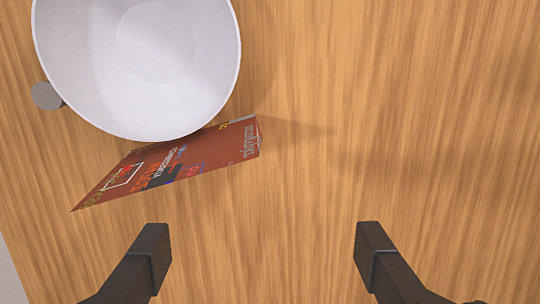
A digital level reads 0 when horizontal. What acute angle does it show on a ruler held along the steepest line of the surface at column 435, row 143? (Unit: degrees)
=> 0°
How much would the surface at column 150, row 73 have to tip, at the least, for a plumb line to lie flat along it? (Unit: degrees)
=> 90°
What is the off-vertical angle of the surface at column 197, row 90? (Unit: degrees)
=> 57°
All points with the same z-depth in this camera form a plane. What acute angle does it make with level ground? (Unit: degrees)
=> 21°
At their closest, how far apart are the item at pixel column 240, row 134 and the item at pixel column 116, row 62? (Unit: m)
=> 0.009 m
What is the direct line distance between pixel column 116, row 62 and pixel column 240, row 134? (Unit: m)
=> 0.128 m
